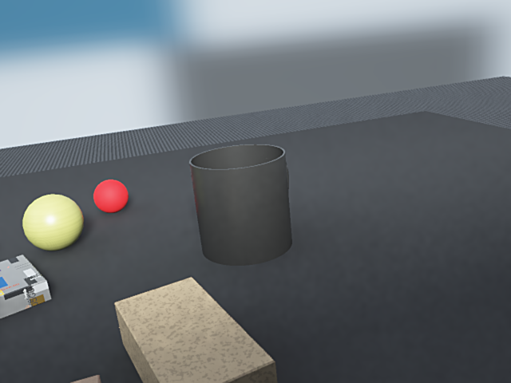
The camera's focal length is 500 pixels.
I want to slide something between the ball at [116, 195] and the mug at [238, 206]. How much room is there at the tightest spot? 146 millimetres.
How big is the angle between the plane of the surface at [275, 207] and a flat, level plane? 90 degrees.
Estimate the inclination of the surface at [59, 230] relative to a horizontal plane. 89 degrees.
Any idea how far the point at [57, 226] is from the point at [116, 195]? 110 millimetres.
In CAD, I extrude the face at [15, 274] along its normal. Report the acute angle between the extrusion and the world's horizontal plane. 90 degrees.
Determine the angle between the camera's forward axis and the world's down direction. 72 degrees.
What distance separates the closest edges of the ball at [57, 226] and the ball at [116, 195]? 54 millimetres.
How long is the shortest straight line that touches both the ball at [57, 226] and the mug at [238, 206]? 125 millimetres.
